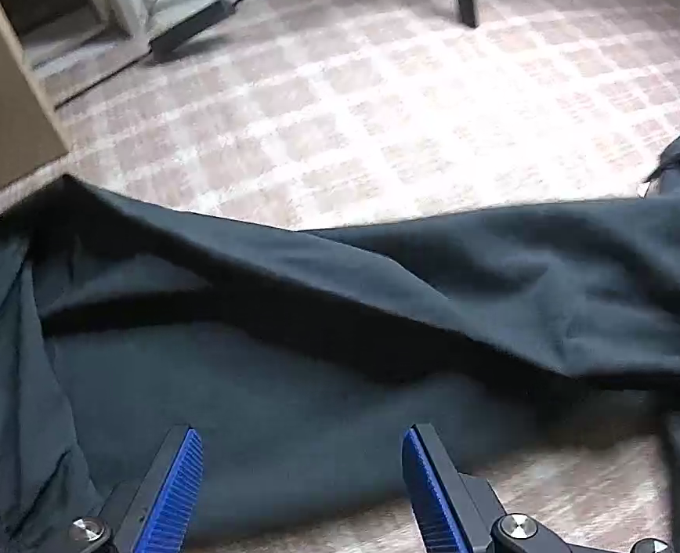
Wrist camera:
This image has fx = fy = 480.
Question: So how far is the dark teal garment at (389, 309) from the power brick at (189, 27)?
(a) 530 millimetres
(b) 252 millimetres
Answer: b

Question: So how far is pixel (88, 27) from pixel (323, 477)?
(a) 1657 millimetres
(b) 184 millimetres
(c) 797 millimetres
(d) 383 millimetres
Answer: d

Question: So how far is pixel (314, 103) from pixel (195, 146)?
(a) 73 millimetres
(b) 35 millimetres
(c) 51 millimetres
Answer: a

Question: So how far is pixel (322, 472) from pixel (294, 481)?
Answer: 11 millimetres.

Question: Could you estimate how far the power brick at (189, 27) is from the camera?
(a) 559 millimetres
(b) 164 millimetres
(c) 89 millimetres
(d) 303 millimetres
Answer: d

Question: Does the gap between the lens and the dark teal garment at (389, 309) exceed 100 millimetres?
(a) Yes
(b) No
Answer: a

